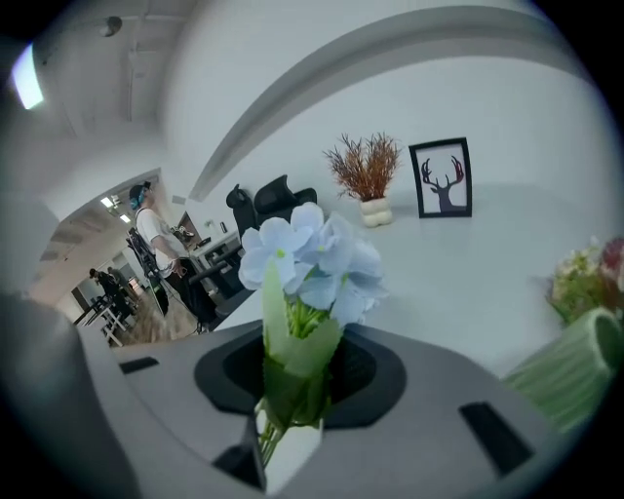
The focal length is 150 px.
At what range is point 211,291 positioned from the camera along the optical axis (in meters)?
2.163

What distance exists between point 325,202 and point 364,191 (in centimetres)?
50.3

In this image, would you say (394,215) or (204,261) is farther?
(204,261)

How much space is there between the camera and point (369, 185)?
37.5cm

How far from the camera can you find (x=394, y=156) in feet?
1.073

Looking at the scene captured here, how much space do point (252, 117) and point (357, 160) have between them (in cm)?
84.9

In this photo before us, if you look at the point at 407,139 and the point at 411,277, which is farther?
the point at 407,139

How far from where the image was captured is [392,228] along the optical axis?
1.235 ft

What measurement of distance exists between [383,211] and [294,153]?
0.693 metres

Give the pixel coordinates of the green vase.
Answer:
(570, 375)

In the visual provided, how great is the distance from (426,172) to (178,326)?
2945 mm

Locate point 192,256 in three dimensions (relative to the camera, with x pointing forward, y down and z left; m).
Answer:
(1.435, 0.104, 1.276)

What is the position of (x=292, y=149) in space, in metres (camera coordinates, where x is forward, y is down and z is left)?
(0.803, -0.600, 0.081)

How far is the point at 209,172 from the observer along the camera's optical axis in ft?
4.319

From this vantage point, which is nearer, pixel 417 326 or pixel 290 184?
pixel 417 326

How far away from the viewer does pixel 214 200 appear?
166.7 centimetres

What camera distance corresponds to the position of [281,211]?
33.01 inches

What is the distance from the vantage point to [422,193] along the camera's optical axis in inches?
12.88
